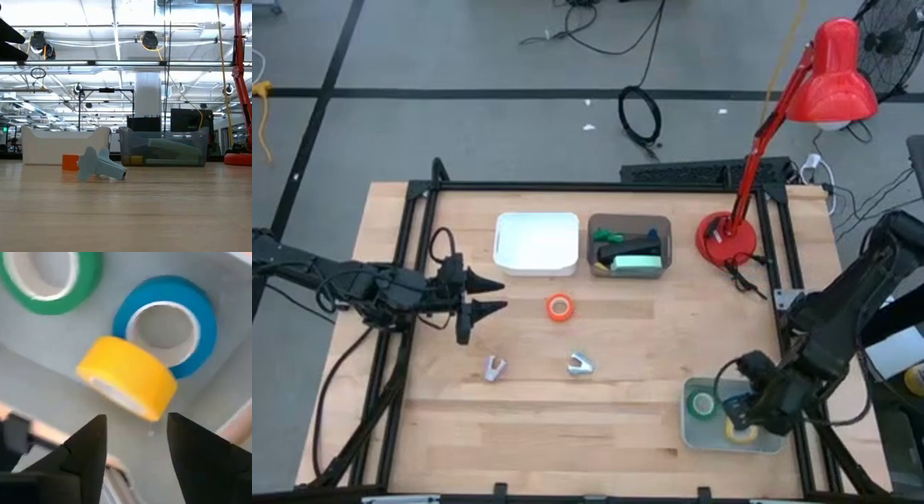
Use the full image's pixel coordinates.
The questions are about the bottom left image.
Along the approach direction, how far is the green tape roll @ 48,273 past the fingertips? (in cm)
9.0 centimeters
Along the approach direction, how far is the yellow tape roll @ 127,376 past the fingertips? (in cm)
3.5 centimeters
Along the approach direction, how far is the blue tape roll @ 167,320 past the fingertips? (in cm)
7.6 centimeters
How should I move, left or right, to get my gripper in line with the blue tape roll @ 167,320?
right
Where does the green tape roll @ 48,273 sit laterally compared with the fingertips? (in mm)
left: 56 millimeters
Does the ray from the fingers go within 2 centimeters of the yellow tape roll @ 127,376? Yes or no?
yes
